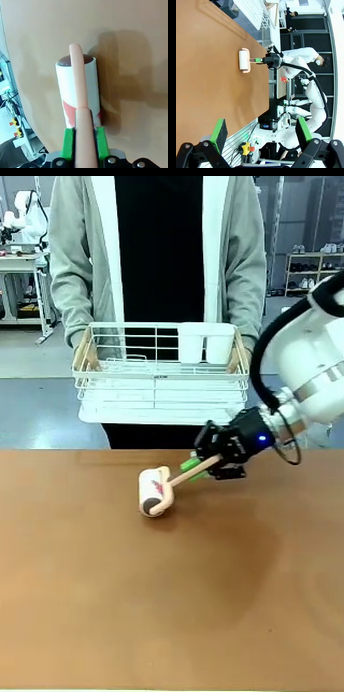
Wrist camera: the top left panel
Q: What depth does the camera see the drum at x=66, y=84 at? No need to be exact.
A: approximately 19cm
Q: Quick one: depth of pixel x=13, y=30? No need to be exact.
A: approximately 52cm
Q: What's the distance from my viewpoint to the handle at x=83, y=165? No need to be exact.
A: approximately 11cm
Q: In the actual world, the drum at x=66, y=84 is how far from the handle at x=83, y=165? No need to be exact.
A: approximately 10cm
Q: is pixel x=141, y=73 nearer to camera compared to pixel x=108, y=110
True or false?
A: true
Q: 60cm — is pixel x=82, y=35 closer than that to the camera? True or false?
A: true
Q: How far from pixel x=51, y=85 is pixel x=82, y=35? No need to be exact.
A: approximately 17cm
Q: What distance separates pixel x=11, y=23 from the camera? No need to be exact.
A: approximately 52cm
